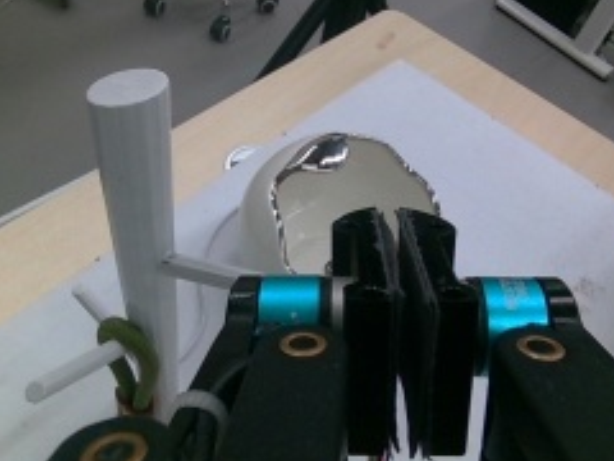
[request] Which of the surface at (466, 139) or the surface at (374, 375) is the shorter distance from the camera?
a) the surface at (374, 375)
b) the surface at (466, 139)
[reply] a
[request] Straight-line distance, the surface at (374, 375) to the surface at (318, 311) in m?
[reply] 0.013 metres
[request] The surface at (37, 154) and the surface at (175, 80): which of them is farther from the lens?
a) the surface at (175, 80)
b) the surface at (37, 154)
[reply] a
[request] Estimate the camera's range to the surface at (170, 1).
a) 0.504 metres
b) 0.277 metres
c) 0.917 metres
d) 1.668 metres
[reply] d
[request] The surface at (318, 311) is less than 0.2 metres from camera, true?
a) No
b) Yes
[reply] b
